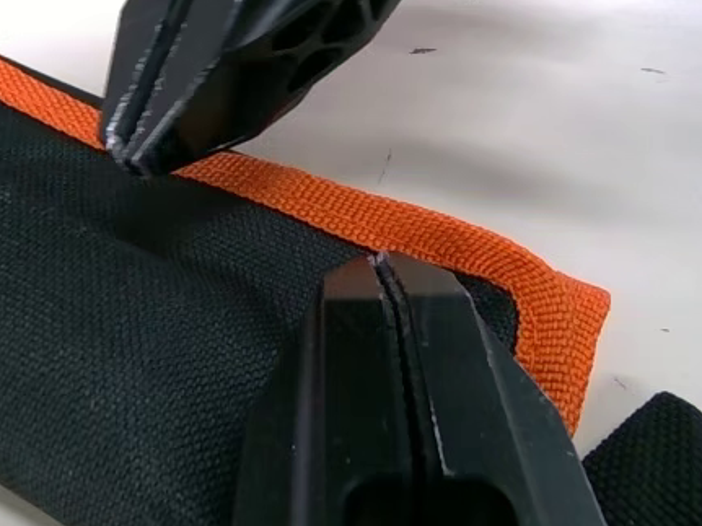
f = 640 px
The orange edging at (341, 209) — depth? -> 0.112 meters.
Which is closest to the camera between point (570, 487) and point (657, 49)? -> Point (570, 487).
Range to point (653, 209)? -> Estimated at 0.131 meters.
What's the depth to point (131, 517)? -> About 0.076 meters.
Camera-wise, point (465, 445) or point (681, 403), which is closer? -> Pretty sure it's point (465, 445).
